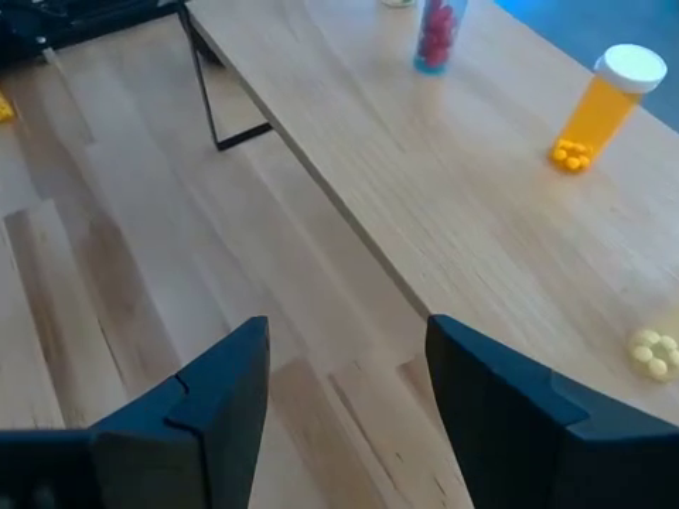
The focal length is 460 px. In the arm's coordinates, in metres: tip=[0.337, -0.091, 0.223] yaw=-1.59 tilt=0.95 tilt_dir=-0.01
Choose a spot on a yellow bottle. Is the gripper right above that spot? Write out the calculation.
Yellow bottle: pixel (631, 68)
Going straight down, the gripper lands at: (334, 479)
Error right in the image ≈ 0.130 m
Error up in the image ≈ 0.134 m
Image right, in the arm's axes = (cos(yaw), sin(yaw)) = (cos(-1.59), sin(-1.59)) = (-0.019, -1.000)
Image up, in the arm's axes = (-sin(yaw), cos(yaw)) = (1.000, -0.019)
Move = error right × image right + error up × image up = 0.130 × (-0.019, -1.000) + 0.134 × (1.000, -0.019) = (0.132, -0.133) m
New position = tip + move = (0.337, -0.091) + (0.132, -0.133) = (0.469, -0.224) m
Distance to move = √(0.132² + (-0.133)²) = 0.187 m
Lined up (within 0.02 m)? 0.187 ≥ 0.02, so no
